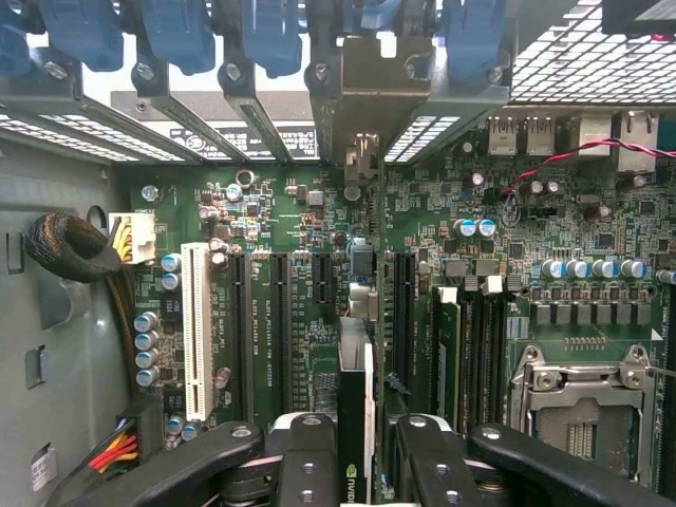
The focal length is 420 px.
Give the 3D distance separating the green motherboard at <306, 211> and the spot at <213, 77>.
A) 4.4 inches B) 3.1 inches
A

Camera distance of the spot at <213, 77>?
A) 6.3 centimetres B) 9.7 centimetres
B

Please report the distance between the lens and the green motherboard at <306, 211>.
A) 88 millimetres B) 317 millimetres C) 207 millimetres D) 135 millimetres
C

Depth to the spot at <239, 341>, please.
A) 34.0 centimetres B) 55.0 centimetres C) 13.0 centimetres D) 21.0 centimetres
D

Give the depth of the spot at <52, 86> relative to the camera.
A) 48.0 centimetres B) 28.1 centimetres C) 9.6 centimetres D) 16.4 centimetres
C

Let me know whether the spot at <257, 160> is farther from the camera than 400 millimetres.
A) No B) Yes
A

